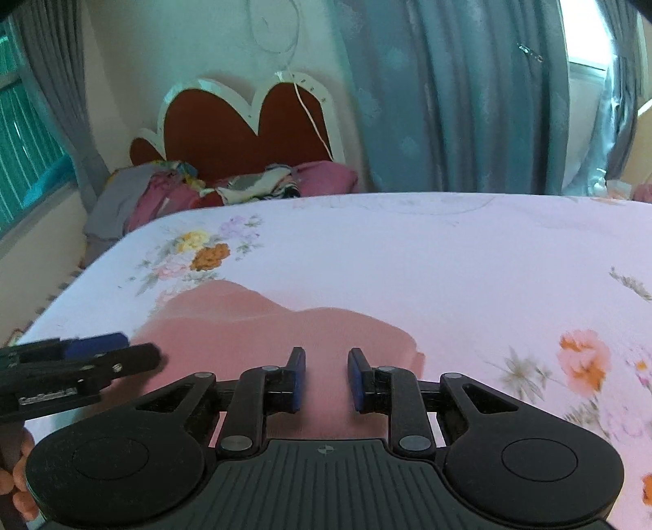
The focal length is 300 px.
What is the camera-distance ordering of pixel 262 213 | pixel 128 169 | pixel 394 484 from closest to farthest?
pixel 394 484, pixel 262 213, pixel 128 169

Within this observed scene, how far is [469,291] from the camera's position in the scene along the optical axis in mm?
247

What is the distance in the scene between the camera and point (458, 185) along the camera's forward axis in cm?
110.6

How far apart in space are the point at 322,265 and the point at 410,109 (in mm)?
955

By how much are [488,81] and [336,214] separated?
937 millimetres

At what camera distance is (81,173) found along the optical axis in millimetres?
1319

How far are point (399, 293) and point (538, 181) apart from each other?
3.630ft

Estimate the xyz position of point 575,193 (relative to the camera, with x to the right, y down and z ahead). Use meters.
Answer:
(1.023, -0.356, 0.873)

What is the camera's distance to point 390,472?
0.159 feet

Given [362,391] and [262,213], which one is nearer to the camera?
[362,391]

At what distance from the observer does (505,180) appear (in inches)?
40.41

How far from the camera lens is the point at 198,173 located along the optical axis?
1483mm

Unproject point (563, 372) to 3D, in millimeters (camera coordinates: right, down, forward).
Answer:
(177, 67, 164)

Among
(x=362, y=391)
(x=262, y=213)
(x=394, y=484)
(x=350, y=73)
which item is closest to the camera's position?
(x=394, y=484)

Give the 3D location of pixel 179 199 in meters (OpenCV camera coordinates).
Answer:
(-0.673, -0.385, 1.283)

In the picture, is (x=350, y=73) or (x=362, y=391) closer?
(x=362, y=391)

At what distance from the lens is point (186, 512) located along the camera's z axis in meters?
0.036

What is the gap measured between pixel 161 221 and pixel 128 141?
65.20 inches

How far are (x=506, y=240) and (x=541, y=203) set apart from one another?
0.116 m

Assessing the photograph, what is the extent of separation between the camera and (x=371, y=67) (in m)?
0.914

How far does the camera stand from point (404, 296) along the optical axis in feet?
0.864

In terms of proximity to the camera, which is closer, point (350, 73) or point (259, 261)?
point (259, 261)

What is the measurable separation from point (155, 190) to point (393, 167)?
3.514 ft
